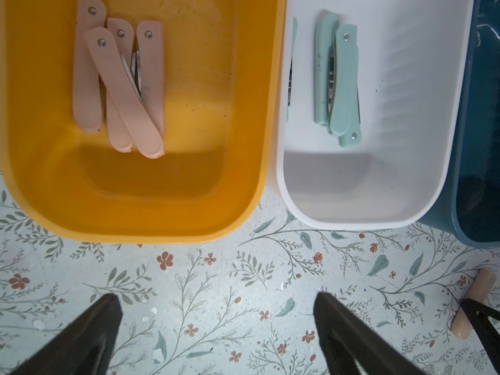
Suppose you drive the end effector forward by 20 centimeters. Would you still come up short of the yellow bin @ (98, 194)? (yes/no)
No.
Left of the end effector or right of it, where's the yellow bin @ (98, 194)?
left
